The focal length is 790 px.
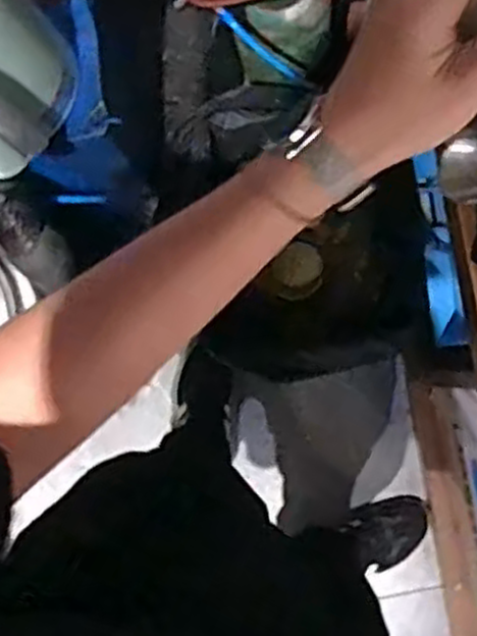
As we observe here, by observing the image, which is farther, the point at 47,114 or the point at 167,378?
the point at 167,378

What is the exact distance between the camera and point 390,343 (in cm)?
110.8

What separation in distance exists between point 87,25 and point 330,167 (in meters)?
0.571

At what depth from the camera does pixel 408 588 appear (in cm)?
131.8

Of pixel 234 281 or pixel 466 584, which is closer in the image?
pixel 234 281

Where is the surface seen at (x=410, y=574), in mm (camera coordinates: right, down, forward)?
(281, 412, 1318)

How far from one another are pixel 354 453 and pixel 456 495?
186mm

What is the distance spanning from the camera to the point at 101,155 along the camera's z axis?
0.938 metres

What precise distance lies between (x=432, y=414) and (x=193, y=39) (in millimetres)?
686

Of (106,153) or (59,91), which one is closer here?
(59,91)

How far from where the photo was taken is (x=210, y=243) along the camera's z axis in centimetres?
34.7

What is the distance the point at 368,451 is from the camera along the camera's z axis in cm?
134.2

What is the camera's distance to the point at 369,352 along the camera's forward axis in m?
1.121

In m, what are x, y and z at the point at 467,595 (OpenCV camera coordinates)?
(0.349, 0.417, 1.227)

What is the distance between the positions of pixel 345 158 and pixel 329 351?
2.691 ft

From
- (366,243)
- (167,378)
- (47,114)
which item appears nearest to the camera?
(47,114)

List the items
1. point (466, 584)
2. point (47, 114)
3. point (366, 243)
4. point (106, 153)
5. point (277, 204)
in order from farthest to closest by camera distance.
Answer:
1. point (466, 584)
2. point (366, 243)
3. point (106, 153)
4. point (47, 114)
5. point (277, 204)

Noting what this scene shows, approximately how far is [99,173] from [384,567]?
0.774 metres

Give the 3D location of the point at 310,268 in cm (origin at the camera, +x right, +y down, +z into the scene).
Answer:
(10.2, -7.1, 111.2)

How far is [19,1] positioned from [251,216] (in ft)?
1.511

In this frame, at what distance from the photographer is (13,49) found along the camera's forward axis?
0.688 meters

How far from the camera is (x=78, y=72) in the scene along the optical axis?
814mm

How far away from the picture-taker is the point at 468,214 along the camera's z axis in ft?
1.942
